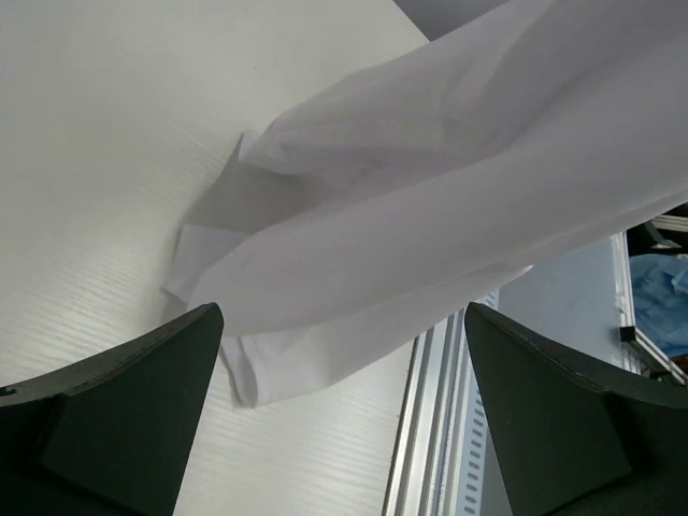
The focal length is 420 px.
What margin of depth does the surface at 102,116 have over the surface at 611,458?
The gap is 221 mm.
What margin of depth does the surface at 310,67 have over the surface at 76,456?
The gap is 364 mm.
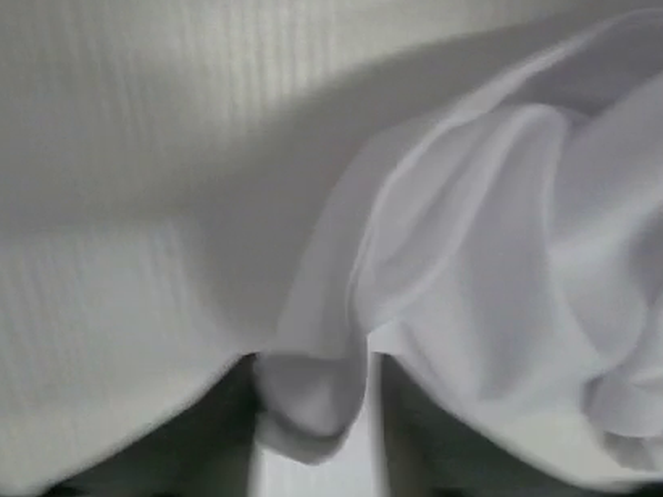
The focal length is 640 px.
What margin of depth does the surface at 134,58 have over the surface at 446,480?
The gap is 106 mm.
